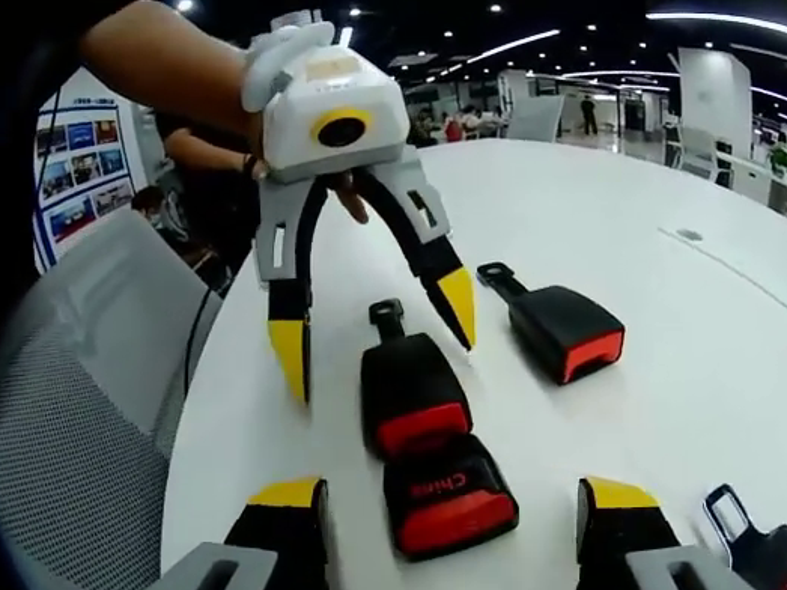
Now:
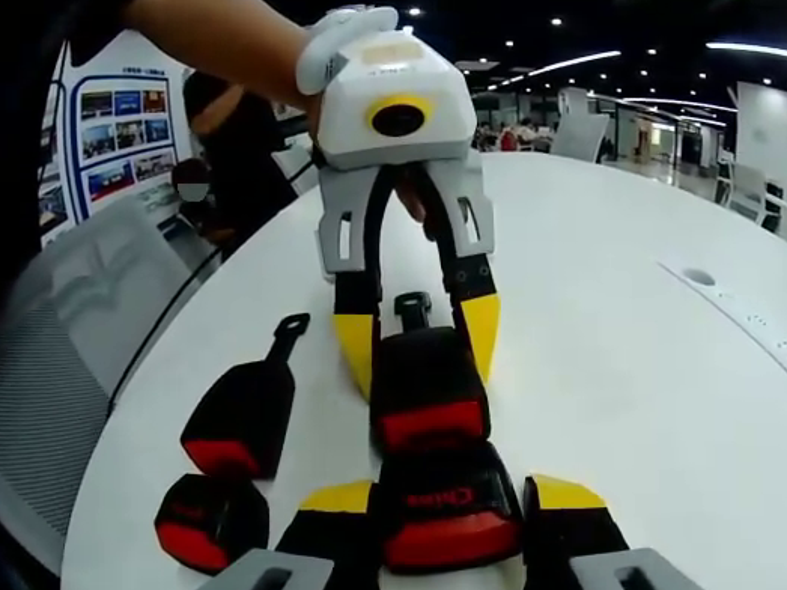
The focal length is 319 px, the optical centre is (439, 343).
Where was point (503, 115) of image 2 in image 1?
[443, 105]
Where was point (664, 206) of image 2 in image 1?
[635, 178]
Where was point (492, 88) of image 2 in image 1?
[431, 79]
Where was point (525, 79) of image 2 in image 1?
[464, 66]
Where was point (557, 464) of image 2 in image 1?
[663, 361]
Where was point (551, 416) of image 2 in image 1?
[644, 335]
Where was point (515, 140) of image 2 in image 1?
[460, 129]
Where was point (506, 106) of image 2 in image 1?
[445, 95]
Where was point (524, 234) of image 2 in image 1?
[540, 213]
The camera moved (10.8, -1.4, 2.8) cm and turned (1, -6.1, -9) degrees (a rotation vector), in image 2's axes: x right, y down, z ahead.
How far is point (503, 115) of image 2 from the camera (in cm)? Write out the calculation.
Match in image 1: (443, 105)
Lens distortion: too large to triangulate
Depth by eye ≈ 477.8 cm
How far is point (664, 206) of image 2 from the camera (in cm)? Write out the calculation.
Match in image 1: (635, 178)
Lens distortion: too large to triangulate
Depth by eye ≈ 49.0 cm
